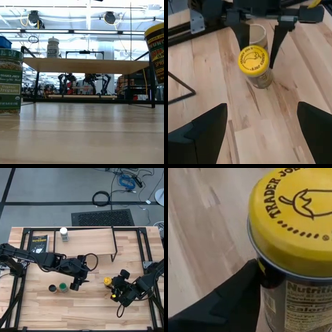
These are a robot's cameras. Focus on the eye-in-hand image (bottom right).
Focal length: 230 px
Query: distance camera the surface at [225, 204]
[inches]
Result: Its depth is about 10.8 inches.
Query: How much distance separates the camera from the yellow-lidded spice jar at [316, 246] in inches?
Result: Looks like 2.5 inches.
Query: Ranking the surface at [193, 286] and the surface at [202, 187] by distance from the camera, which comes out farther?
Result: My answer is the surface at [202, 187].
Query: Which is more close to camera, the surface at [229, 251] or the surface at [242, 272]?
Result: Looks like the surface at [242, 272].
